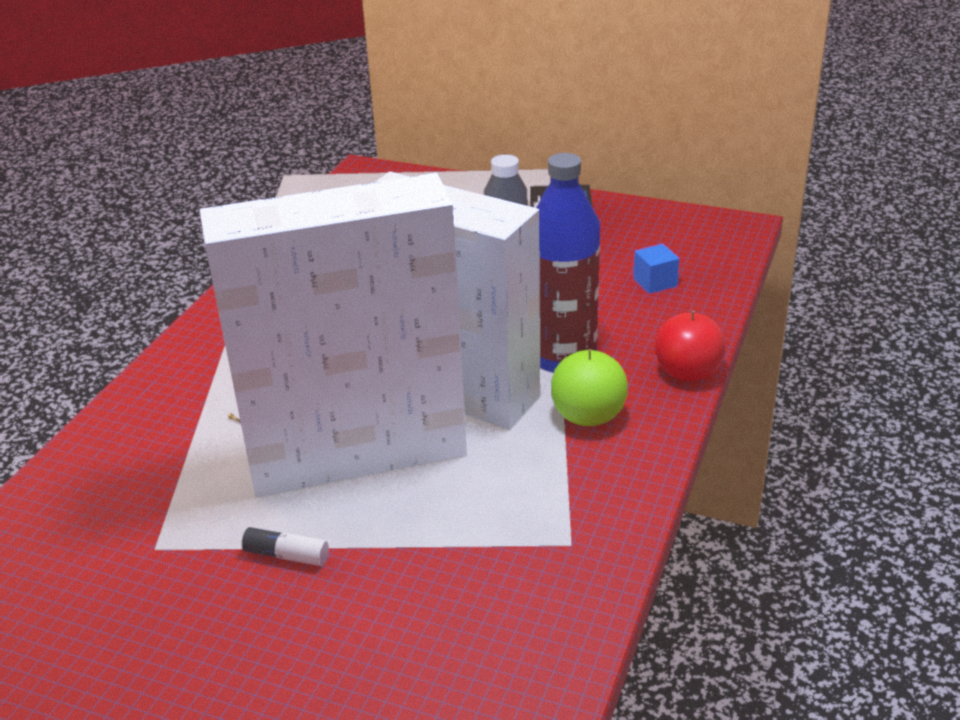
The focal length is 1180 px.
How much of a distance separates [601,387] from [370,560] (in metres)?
0.262

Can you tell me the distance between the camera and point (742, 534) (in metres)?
1.846

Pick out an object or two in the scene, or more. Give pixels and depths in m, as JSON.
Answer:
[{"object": "bottle", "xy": [567, 265], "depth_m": 1.104}, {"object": "battery", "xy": [285, 546], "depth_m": 0.967}]

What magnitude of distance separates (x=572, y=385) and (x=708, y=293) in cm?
29.0

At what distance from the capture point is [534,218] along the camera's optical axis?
1.026 metres

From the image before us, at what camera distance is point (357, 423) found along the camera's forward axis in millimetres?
1027

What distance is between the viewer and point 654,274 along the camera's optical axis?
1.280m

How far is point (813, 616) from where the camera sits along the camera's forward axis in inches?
67.13

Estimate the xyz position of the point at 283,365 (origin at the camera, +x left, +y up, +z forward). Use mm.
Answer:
(163, -5, 973)

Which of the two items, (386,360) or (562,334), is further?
(562,334)

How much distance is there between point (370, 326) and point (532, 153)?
71.8 centimetres

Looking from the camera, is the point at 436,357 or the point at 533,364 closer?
the point at 436,357

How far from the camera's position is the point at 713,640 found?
1676 millimetres

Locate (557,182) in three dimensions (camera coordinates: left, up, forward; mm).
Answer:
(-71, 163, 1080)

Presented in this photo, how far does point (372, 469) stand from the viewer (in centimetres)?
106.1

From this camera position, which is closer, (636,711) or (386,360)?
(386,360)

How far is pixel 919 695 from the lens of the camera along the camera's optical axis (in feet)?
5.204

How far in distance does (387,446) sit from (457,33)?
72.6 centimetres
